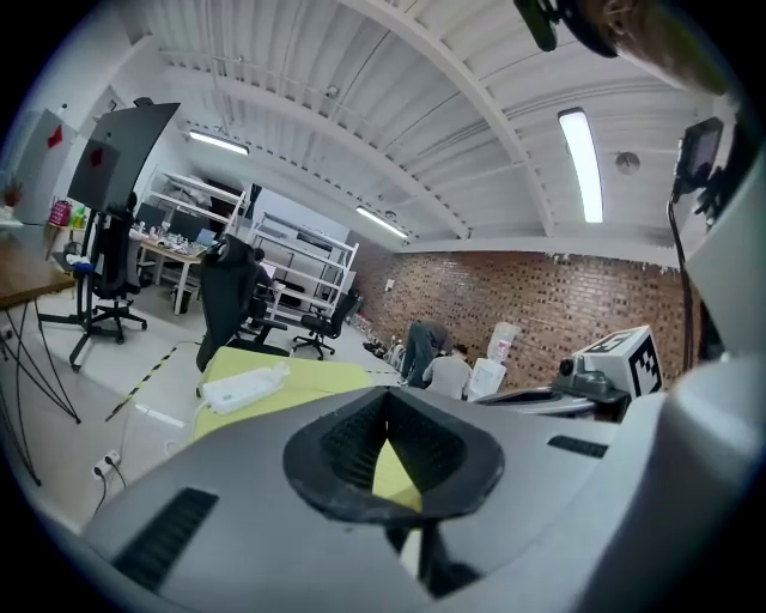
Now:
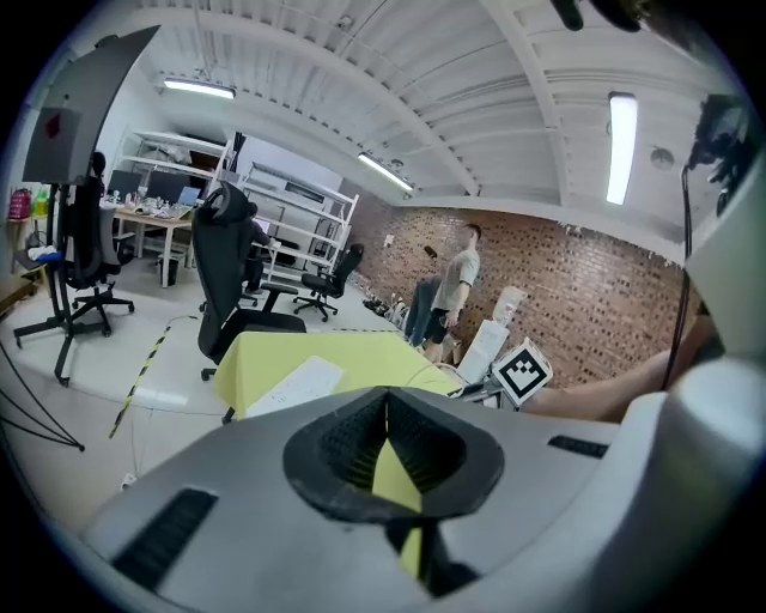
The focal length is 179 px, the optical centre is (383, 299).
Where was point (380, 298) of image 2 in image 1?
[380, 341]
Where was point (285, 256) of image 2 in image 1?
[291, 299]
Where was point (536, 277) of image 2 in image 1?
[529, 310]
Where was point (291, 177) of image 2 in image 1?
[298, 227]
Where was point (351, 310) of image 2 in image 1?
[348, 351]
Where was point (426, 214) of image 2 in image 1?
[422, 259]
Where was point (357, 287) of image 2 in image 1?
[359, 330]
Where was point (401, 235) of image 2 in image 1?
[401, 279]
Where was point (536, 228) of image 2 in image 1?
[525, 262]
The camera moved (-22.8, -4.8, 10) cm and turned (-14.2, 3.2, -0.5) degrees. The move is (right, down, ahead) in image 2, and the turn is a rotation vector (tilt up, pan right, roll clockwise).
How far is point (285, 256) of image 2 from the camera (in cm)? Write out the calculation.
Same point in image 1: (291, 299)
Lens distortion: too large to triangulate
Estimated depth ~ 373.2 cm
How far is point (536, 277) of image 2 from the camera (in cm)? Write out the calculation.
Same point in image 1: (529, 310)
Lens distortion: too large to triangulate
Estimated depth ~ 191.0 cm
